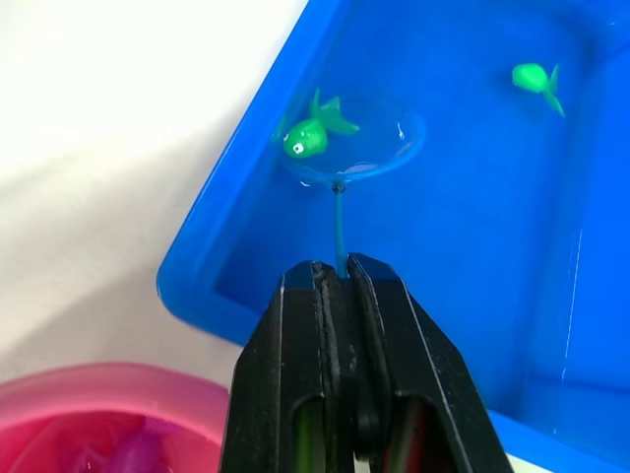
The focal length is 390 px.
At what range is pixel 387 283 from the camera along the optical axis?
7.2cm

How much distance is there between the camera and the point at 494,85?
238mm

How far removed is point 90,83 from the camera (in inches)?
7.56

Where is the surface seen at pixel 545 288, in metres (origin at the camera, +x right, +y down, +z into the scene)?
(0.121, 0.029, 0.201)

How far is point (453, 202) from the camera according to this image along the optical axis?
0.693ft

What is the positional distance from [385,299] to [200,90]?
0.178 meters

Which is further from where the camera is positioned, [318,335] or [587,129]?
[587,129]

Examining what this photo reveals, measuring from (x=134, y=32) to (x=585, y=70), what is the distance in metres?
0.273

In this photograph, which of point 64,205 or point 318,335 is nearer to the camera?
point 318,335

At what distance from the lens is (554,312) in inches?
7.65

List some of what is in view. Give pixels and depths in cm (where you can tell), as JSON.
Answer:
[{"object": "green fish", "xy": [313, 133], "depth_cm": 17.6}, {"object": "net", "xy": [353, 148]}]

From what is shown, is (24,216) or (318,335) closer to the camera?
(318,335)

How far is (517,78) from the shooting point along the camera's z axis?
0.228 meters

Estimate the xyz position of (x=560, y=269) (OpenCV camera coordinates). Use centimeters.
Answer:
(12.9, 1.9, 20.1)

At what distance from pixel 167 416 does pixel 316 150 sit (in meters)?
0.124

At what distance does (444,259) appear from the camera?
20.2cm

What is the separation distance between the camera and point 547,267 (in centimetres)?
20.6

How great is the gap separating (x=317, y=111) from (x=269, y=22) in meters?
0.071
